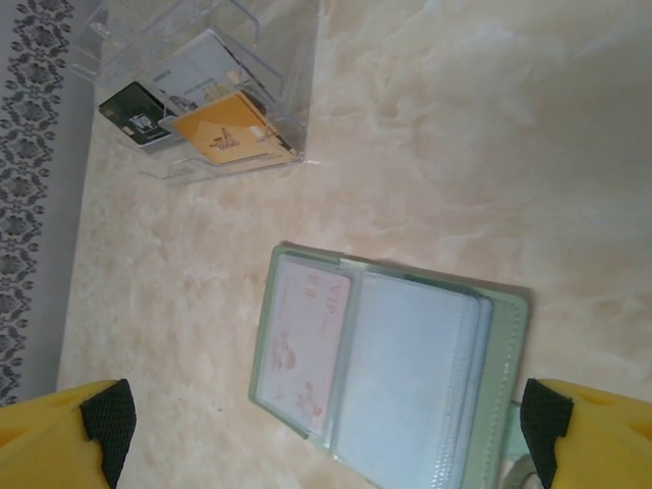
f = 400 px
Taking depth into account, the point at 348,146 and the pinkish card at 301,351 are twelve centimetres apart.
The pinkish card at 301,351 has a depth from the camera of twenty-three centimetres.
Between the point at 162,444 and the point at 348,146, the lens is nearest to the point at 348,146.
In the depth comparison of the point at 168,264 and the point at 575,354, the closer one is the point at 575,354.
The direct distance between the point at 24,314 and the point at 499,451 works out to seventy centimetres.
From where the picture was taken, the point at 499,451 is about fifteen centimetres away.
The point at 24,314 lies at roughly sixty-one centimetres from the camera.
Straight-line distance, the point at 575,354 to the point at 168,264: thirty-four centimetres.
